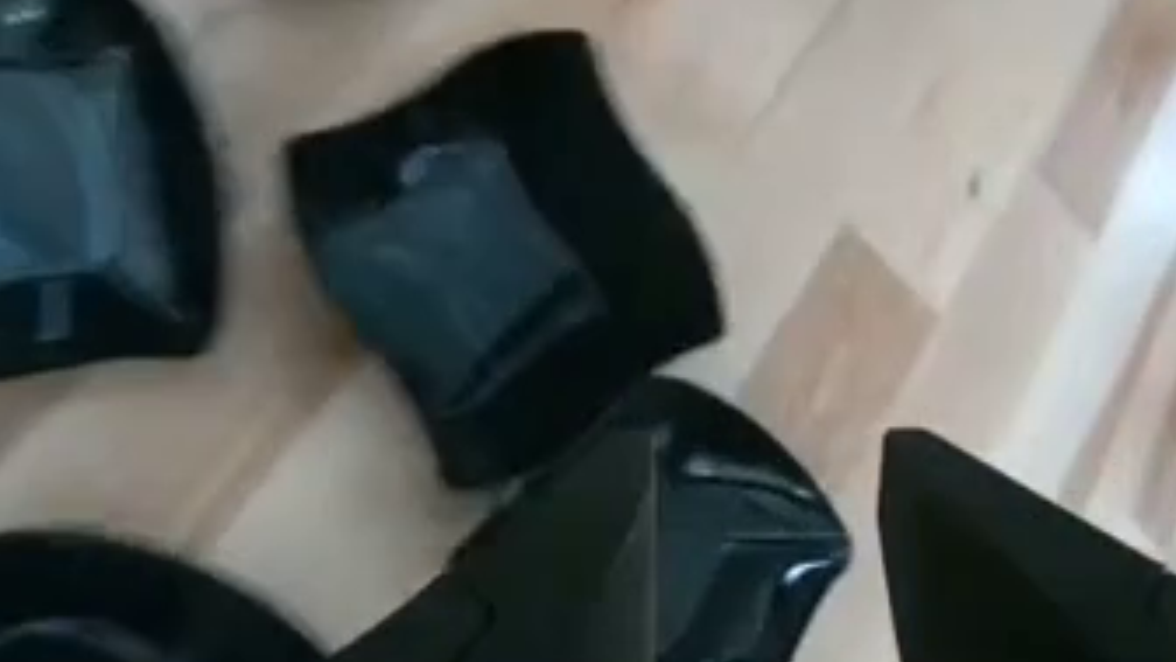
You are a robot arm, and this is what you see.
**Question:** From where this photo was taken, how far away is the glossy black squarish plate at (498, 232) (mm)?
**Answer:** Approximately 285 mm.

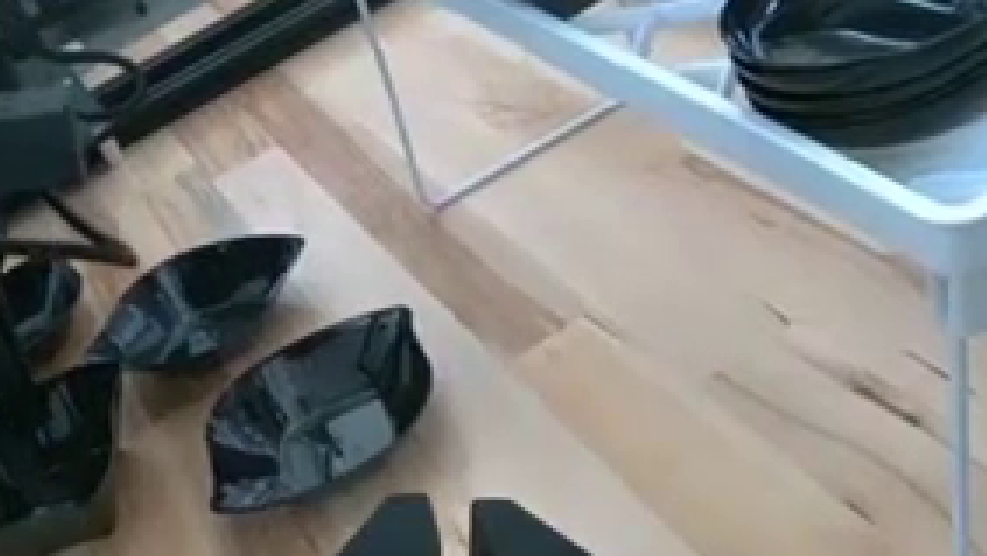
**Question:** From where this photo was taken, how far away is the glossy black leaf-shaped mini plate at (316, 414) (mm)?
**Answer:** Approximately 424 mm.

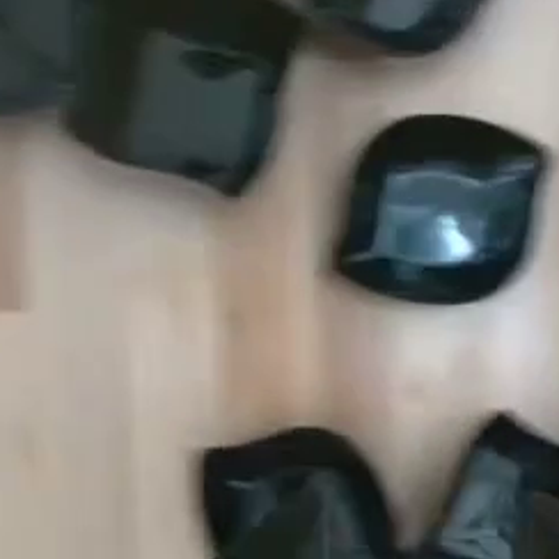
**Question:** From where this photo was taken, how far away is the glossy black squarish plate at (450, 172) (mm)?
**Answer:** Approximately 342 mm.

